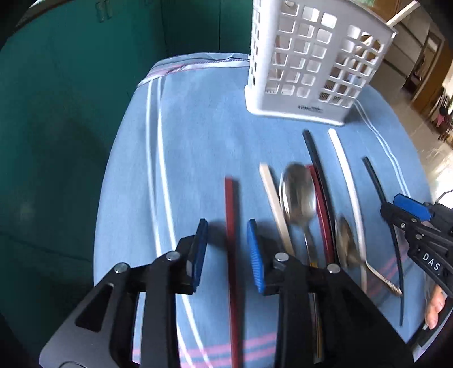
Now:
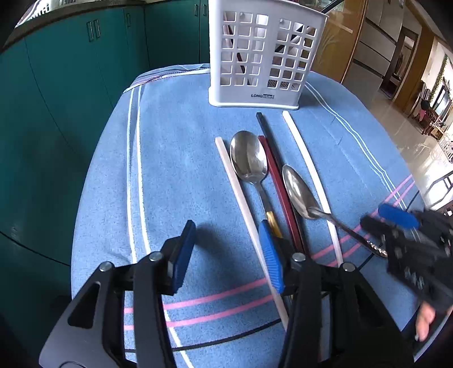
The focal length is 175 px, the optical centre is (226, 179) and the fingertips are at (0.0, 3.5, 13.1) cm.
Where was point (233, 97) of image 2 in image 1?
[277, 106]
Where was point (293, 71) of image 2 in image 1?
[349, 86]
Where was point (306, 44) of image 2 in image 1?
[368, 59]
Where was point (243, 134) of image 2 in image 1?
[296, 169]
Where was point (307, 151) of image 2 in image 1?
[353, 182]
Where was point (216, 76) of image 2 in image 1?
[262, 80]
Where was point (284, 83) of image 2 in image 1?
[336, 98]
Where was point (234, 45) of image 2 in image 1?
[290, 46]
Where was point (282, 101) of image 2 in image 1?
[330, 116]
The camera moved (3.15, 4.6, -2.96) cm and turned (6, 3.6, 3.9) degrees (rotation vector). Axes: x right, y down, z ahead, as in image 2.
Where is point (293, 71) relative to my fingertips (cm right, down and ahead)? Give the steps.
In image 1: (349, 86)
Lens distortion: large, but it has little effect on this depth
Without the rotation = (349, 86) rotated by (-6, -3.6, -3.9) degrees = (323, 104)
Parallax in y = 104 - 71 = 33 px
Pixels from centre = 104 - 179 = -75 px
Depth = (focal length * move down - pixels from centre * move ahead) / parallax = (175 * 4.6 - (-75) * (-2.96)) / 33 = (805 - 222) / 33 = 583 / 33 = 17.7 cm
Right of the camera: about 8.5 cm
Down from the camera: about -13.7 cm
Offset = (right, down, depth) - fingertips = (8.5, -13.7, 17.7) - (0.0, 3.5, 13.1) = (8.5, -17.2, 4.6) cm
If I closed now, would that point be between the fingertips? no
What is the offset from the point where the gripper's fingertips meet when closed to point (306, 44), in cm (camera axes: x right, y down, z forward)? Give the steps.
In image 1: (368, 59)
Lens distortion: too large to triangulate
Depth by eye: about 15.3 cm
Right of the camera: about 10.0 cm
Down from the camera: about -17.0 cm
Offset = (right, down, depth) - fingertips = (10.0, -17.0, 15.3) - (0.0, 3.5, 13.1) = (10.0, -20.5, 2.2) cm
If I closed now, would that point be between the fingertips? no
